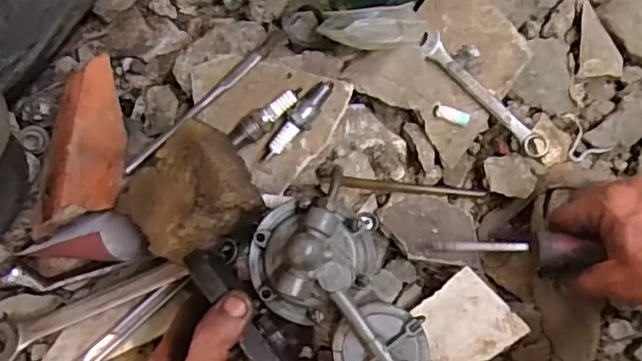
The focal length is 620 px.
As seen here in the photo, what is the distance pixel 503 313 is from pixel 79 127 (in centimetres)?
33.6

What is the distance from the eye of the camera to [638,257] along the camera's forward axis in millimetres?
382

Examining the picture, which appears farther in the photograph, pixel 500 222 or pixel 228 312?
pixel 500 222

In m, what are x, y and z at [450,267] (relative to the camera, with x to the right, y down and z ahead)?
(0.101, 0.068, 0.488)

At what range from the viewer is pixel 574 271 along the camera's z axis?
444 mm

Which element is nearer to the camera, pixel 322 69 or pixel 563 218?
pixel 563 218

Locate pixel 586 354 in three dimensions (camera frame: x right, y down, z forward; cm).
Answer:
(20.3, 13.3, 47.8)

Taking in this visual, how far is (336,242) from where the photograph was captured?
37.5 centimetres

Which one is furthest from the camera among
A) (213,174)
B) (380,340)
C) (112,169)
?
(112,169)

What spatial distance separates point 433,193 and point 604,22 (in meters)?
0.20

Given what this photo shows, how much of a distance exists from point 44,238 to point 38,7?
172 millimetres

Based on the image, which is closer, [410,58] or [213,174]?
[213,174]

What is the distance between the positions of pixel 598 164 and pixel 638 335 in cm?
13.8

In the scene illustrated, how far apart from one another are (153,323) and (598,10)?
0.45 meters

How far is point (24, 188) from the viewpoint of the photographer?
486 mm

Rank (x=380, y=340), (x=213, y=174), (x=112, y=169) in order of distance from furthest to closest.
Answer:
(x=112, y=169)
(x=213, y=174)
(x=380, y=340)

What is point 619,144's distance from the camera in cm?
50.5

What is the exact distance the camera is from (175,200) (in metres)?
0.44

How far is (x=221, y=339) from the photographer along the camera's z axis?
354mm

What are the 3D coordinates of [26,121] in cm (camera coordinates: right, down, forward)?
(-24.0, -4.8, 50.8)

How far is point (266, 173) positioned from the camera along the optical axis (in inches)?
19.07

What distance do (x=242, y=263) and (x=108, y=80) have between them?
19.1 cm

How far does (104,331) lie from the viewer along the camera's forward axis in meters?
0.49
